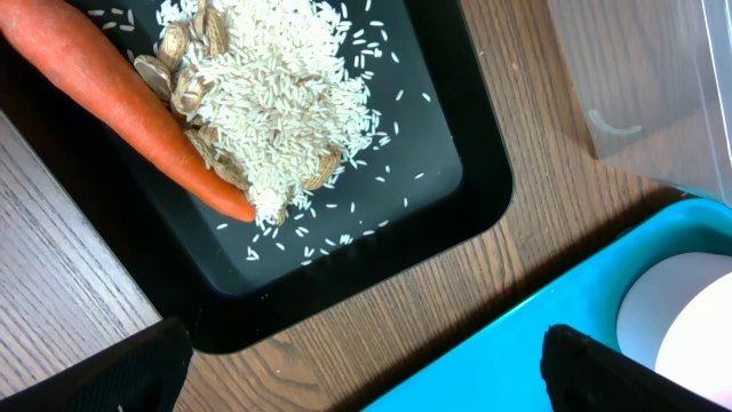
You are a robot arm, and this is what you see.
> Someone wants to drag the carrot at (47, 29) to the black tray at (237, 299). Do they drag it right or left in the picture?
right
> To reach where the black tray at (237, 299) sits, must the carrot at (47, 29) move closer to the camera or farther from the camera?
farther
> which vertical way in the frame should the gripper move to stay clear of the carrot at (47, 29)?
down
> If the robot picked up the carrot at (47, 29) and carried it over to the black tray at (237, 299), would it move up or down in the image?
down
